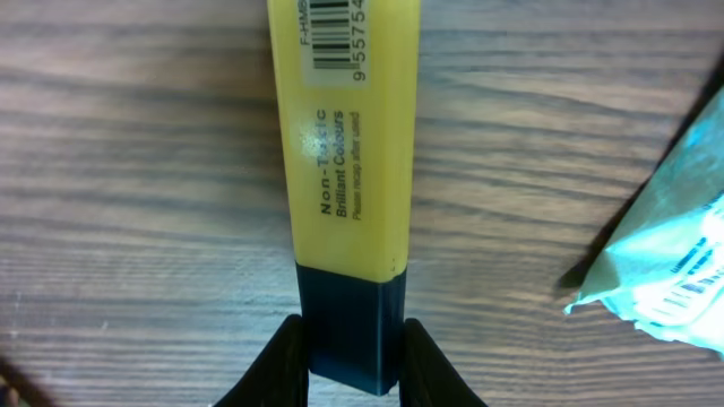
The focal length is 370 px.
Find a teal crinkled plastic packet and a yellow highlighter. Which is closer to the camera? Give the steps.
Teal crinkled plastic packet: pixel (654, 278), depth ~ 10.1 cm
Yellow highlighter: pixel (345, 41), depth ~ 6.1 cm
Compare the depths: 6.1 < 10.1
Answer: yellow highlighter
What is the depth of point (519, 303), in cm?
12.5
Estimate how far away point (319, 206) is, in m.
0.075
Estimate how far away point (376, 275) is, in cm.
7.7
